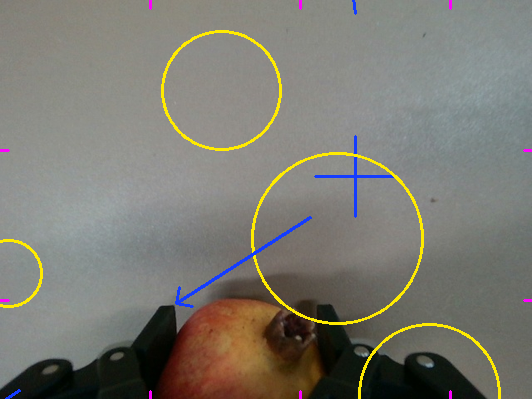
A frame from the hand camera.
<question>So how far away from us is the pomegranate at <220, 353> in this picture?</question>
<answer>4.4 inches</answer>
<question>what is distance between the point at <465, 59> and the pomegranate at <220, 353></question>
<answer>6.4 inches</answer>
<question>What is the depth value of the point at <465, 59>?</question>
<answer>5.7 inches</answer>
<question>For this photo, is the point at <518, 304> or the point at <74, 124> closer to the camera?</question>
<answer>the point at <518, 304></answer>
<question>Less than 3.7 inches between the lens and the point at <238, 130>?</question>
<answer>no</answer>
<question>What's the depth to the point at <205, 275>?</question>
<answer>6.7 inches</answer>
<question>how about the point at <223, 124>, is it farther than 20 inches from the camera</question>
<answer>no</answer>
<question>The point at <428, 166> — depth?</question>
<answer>5.9 inches</answer>
